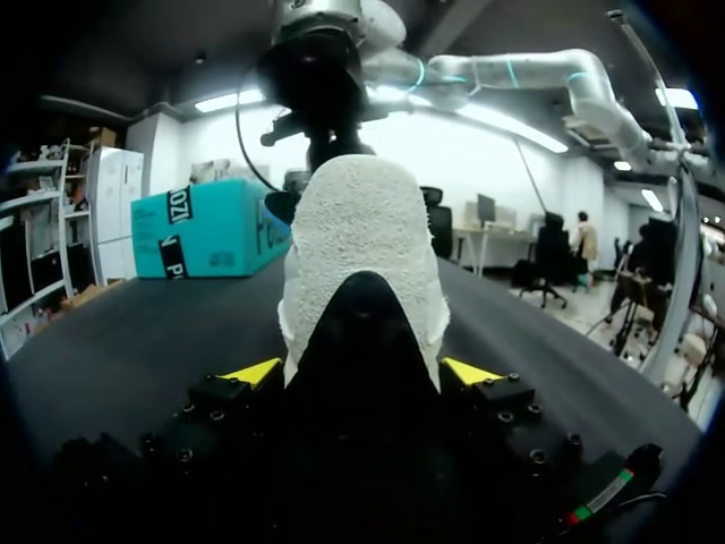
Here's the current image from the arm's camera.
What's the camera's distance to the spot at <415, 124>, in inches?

Around 109.4in

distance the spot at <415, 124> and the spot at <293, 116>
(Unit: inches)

Around 133.2in

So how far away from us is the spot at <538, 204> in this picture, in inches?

Around 126.8in

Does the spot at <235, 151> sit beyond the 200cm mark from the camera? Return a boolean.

True

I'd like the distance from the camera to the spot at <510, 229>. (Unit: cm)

Around 310.3cm

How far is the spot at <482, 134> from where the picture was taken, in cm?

Around 287.0cm

